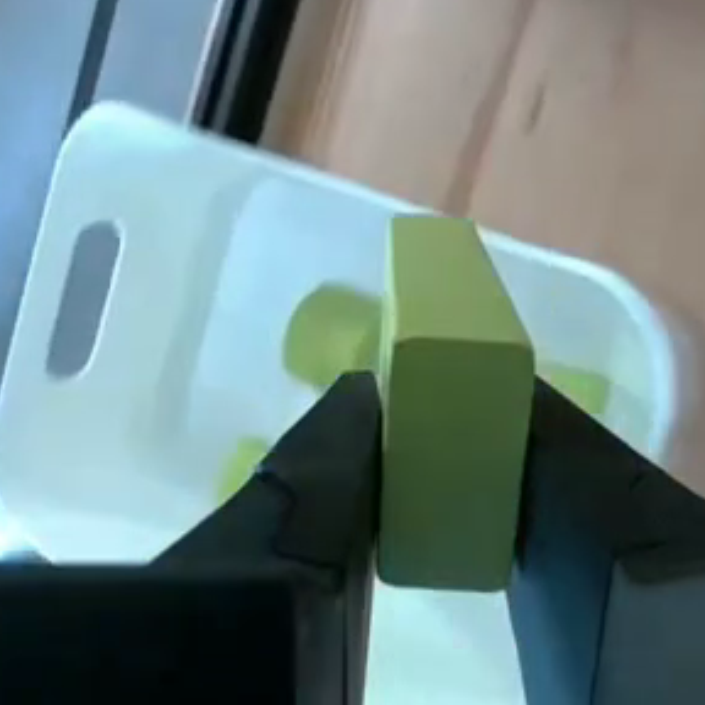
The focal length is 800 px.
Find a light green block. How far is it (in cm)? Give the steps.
Pixel: (449, 402)
Endpoints: (380, 397), (528, 410)
Size in the image = sqrt((528 - 380)^2 + (410 - 397)^2) = 149 px
True size: about 1.5 cm
Depth = focal length * true size / size in the image = 800 * 1.5 / 149 = 8.1 cm
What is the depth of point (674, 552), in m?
0.061
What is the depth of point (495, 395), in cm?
7.8
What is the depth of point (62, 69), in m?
1.766
